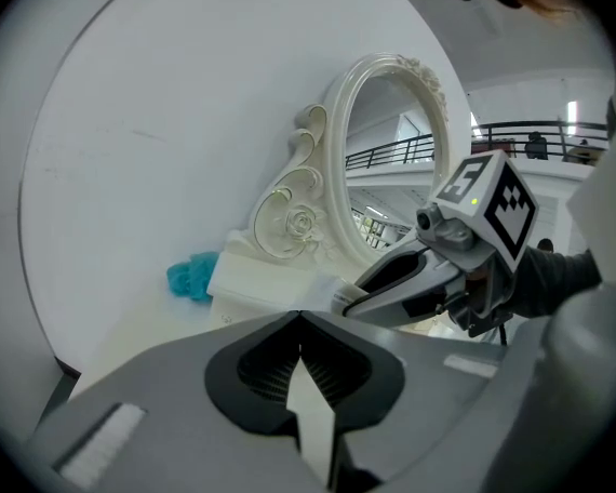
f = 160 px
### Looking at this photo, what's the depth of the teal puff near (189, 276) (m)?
0.242

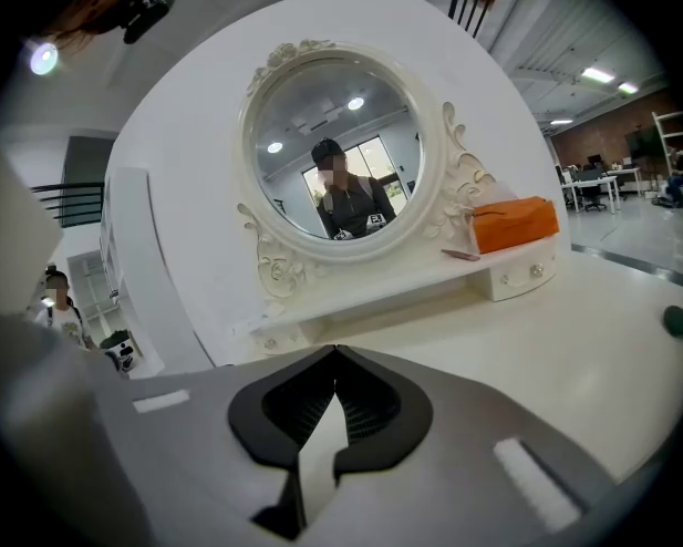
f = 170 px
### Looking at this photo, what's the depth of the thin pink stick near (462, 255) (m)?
0.274

